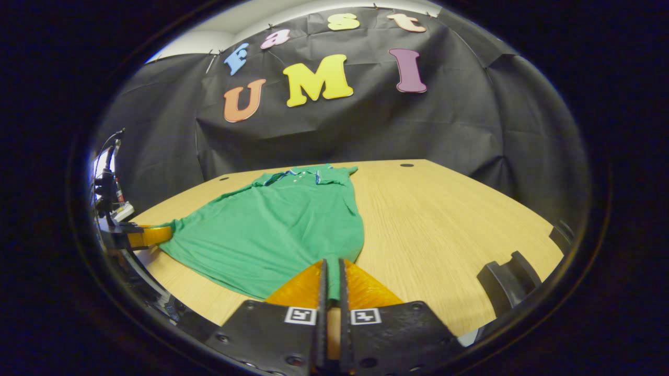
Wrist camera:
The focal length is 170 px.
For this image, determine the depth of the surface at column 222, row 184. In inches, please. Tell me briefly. About 24.6 in.
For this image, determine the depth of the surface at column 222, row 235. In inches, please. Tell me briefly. About 9.3 in.
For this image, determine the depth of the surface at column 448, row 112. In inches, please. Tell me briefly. About 22.0 in.
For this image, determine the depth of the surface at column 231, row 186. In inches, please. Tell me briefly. About 22.5 in.
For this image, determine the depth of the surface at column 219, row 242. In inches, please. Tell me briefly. About 8.6 in.
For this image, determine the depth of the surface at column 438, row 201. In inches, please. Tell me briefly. About 11.7 in.
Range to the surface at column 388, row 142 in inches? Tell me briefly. Close to 28.2 in.
